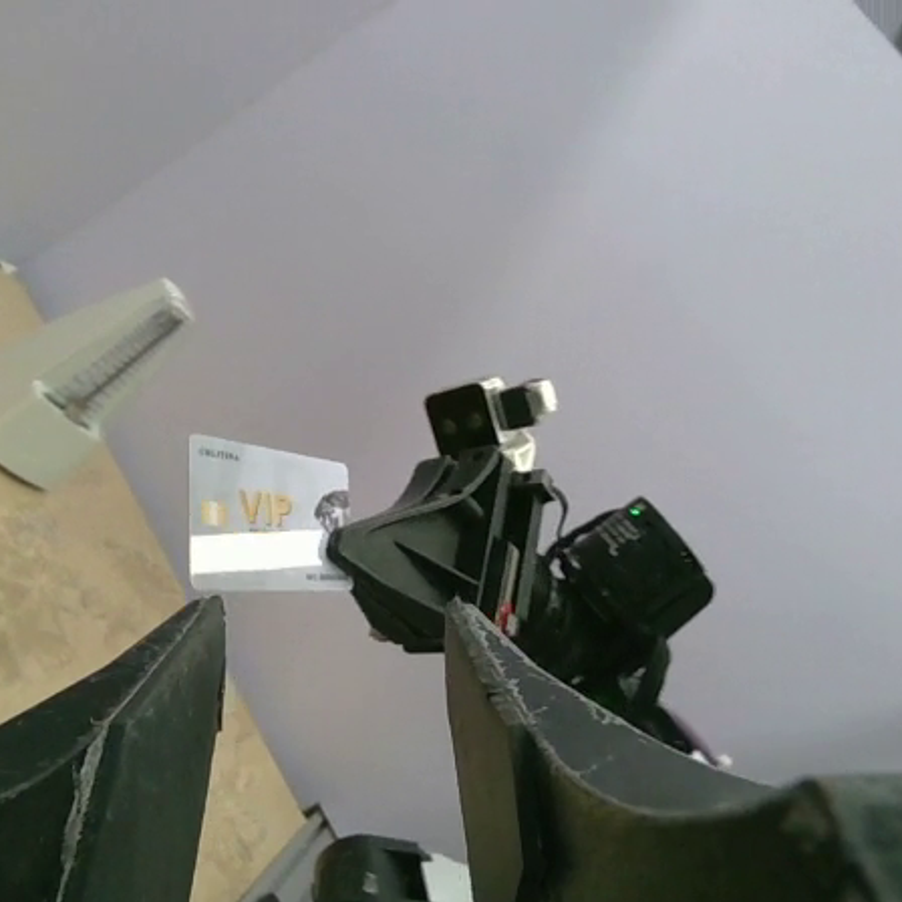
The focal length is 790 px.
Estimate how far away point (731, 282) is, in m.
0.789
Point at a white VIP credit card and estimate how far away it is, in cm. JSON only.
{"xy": [266, 508], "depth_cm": 28.9}
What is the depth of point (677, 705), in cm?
76.6
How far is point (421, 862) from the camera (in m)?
0.537
